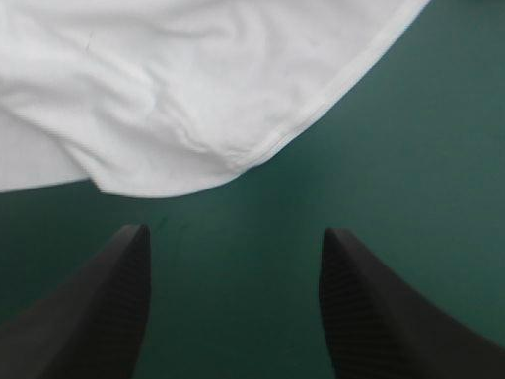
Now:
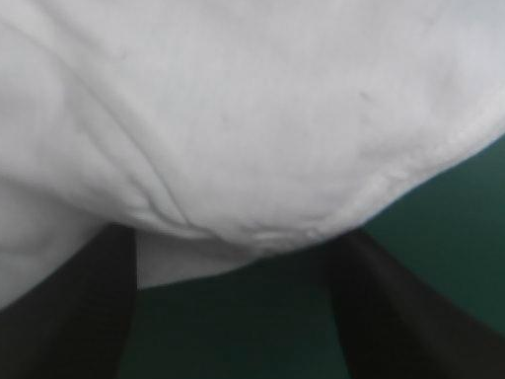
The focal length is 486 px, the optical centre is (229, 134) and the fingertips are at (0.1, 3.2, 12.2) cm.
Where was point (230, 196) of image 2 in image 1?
[216, 132]
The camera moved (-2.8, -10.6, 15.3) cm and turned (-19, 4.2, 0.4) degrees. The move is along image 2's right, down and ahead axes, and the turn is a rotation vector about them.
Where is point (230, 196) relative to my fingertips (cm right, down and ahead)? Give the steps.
Same point in image 1: (216, 132)
Lens distortion: small
Without the rotation = (216, 132) rotated by (19, -4.2, -0.4) degrees = (177, -36)
Disparity in y = -36 − 196 = -232 px
Pixels from centre = -36 − 134 = -170 px
Depth = (focal length × move down − pixels from centre × move ahead) / disparity = (486 × (-10.6) − (-170) × 15.3) / (-232) = (-5151.6 − (-2601)) / (-232) = -2550.6 / (-232) = 11.0 cm
Right of the camera = (x − centre x) × depth / focal length = (230 − 229) × 11.0 / 486 = 0.0 cm
Down from the camera = (y − centre y) × depth / focal length = (196 − 134) × 11.0 / 486 = 1.4 cm
From the fingertips = (right, down, depth) − fingertips = (0.0, 1.4, 11.0) − (0.1, 3.2, 12.2) = (-0.1, -1.8, -1.2) cm
Would the fingertips close on that exact spot? no
